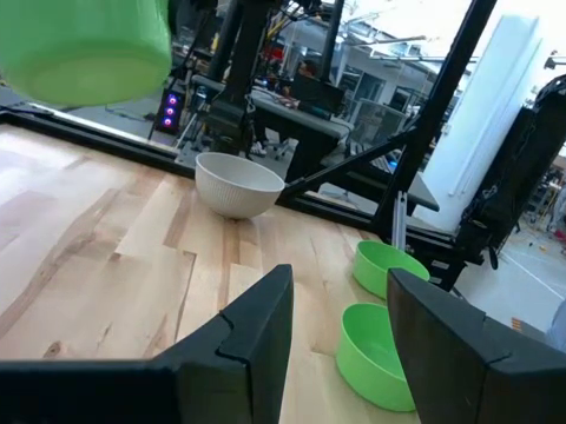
> Depth of the point at column 307, row 405 from the viewer? [cm]
about 28.0 centimetres
> Depth of the point at column 222, row 164 from the viewer? [cm]
about 61.8 centimetres
> Depth of the point at column 389, row 257 from the viewer? [cm]
about 55.3 centimetres
> Depth of the point at column 244, row 172 from the viewer? [cm]
about 63.2 centimetres
> Depth of the point at column 242, row 80 from the viewer? [cm]
about 66.2 centimetres
> Depth of the point at column 30, row 54 from the viewer? [cm]
about 19.3 centimetres
> I'm wondering how far the point at column 307, row 405 is from the point at column 244, row 172. [cm]
about 41.7 centimetres
